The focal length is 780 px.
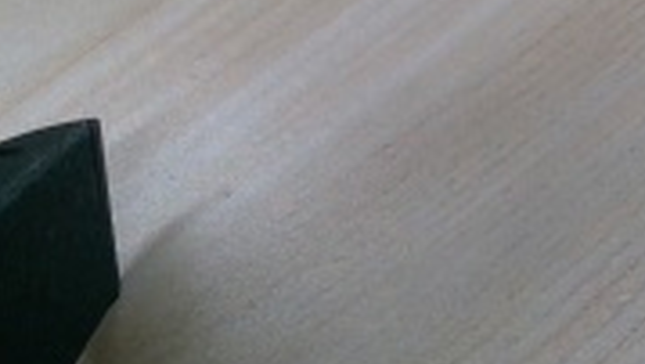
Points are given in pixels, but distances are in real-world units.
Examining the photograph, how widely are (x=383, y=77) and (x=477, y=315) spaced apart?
0.036 m

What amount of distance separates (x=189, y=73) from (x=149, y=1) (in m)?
0.015

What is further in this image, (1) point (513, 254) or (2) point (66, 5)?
(2) point (66, 5)

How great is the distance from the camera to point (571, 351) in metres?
0.094

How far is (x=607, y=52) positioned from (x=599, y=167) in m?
0.018

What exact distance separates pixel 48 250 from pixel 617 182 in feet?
0.227

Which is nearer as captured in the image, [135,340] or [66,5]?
[135,340]

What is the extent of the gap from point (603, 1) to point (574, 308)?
4.6 cm

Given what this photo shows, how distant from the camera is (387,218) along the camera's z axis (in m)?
0.103

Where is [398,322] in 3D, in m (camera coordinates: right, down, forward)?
(0.010, 0.017, 0.098)

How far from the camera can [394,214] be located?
10.3 centimetres

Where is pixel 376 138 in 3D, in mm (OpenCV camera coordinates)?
(8, -6, 107)

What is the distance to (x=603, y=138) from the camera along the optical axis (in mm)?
103

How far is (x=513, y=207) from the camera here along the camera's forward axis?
0.102 m

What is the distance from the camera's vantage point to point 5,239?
7.2 centimetres

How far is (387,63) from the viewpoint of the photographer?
0.112 metres

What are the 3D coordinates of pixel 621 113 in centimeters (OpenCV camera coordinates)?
(4.2, -0.9, 10.4)

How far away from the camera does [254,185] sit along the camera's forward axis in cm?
10.7

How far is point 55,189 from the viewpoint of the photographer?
0.079 meters

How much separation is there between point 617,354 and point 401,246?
0.030m
